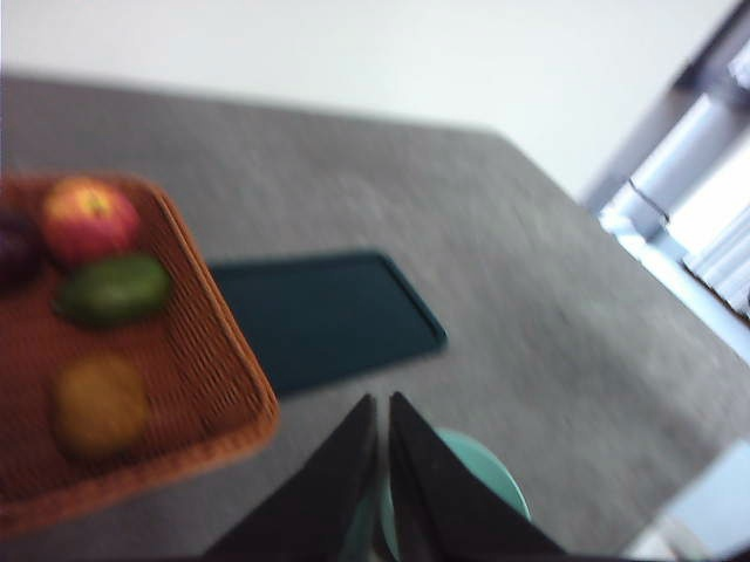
Operator: What's nearer the fingertips, the brown wicker basket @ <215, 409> or the dark purple fruit @ <21, 248>?
Robot: brown wicker basket
Operator: Is the green avocado-like fruit @ <113, 292> at a distance of less than 20 centimeters from the tips of the gripper fingers?
Robot: no
